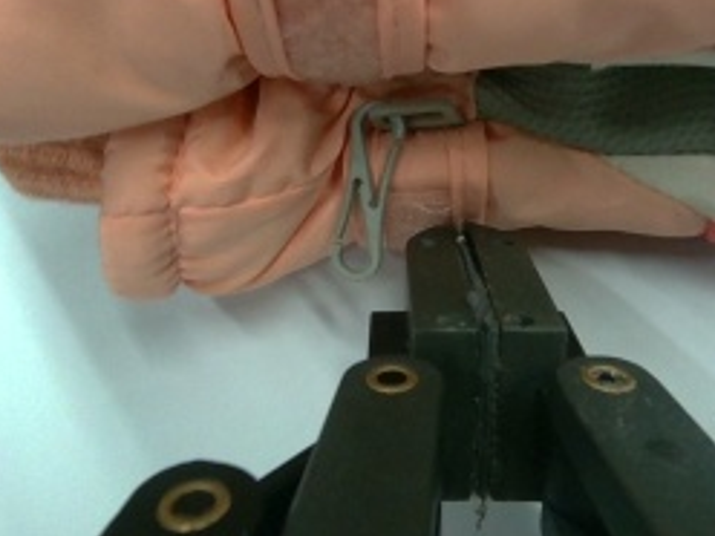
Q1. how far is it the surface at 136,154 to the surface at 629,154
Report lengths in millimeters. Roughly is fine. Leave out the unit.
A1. 94

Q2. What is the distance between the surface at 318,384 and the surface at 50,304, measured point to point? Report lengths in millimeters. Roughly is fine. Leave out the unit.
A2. 69

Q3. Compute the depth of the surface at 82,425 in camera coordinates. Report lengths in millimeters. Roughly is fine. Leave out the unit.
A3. 137

